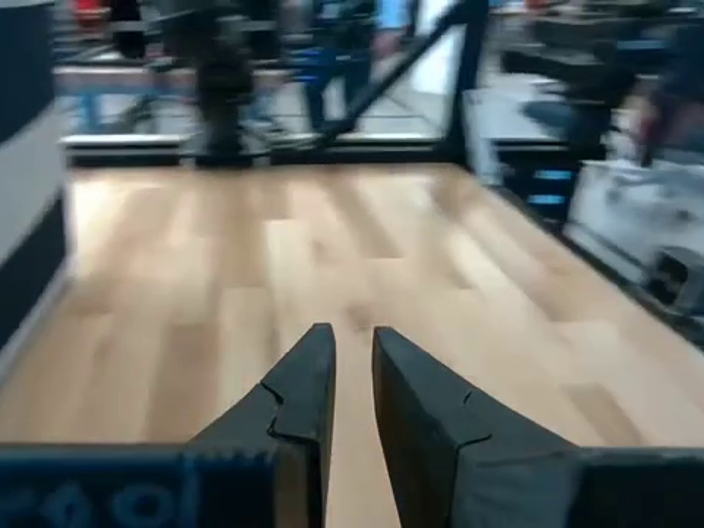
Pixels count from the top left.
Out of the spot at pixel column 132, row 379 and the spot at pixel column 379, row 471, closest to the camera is the spot at pixel column 379, row 471.
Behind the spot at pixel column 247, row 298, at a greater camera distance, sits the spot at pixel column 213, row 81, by 24.7 centimetres.
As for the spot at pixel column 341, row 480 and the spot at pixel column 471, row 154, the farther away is the spot at pixel column 471, row 154.
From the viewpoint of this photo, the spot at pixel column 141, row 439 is 26.7 centimetres away.
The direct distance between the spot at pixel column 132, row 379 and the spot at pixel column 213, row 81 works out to 47.8 centimetres.
